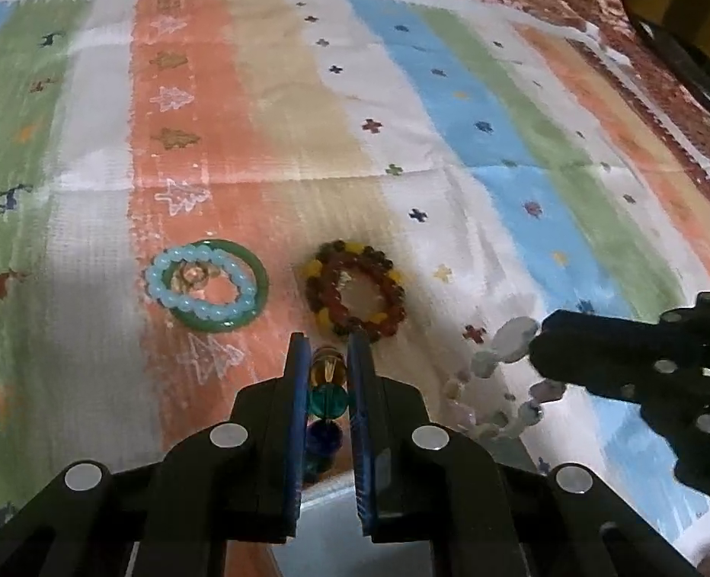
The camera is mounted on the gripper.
Tell me the distance from the viewpoint to the point at (94, 100). Report lengths in centimetres. Round it. Answer: roughly 37 cm
Which has the larger distance to the camera, the point at (485, 37) or the point at (164, 168)? Answer: the point at (485, 37)
Estimate the camera's range to the point at (44, 117). Report lengths in centimetres. Round it. Answer: roughly 34 cm
